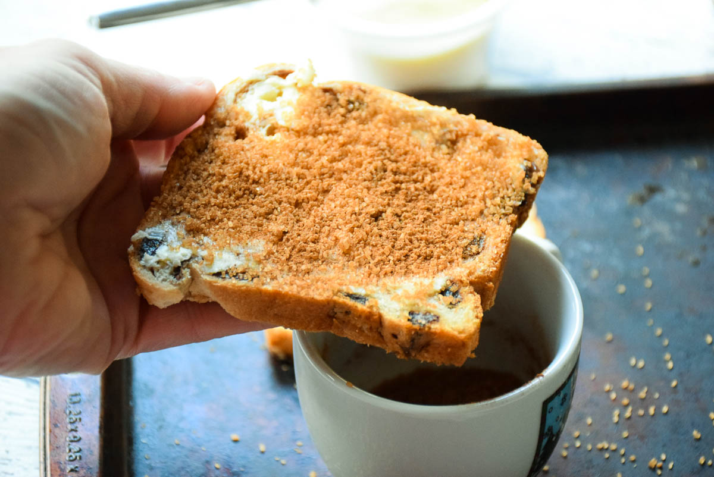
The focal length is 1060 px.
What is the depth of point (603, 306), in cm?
43.5
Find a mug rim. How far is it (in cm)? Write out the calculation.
Position in the image: (469, 406)
Edges: (343, 391), (582, 325)
Size in the image = √((582 − 343)² + (391 − 325)²) = 248 px
True size ≈ 7.5 cm
Distance = focal length × true size ÷ size in the image = 1060 × 7.5 ÷ 248 = 32.1 cm
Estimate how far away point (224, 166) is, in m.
0.36
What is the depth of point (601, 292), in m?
0.44
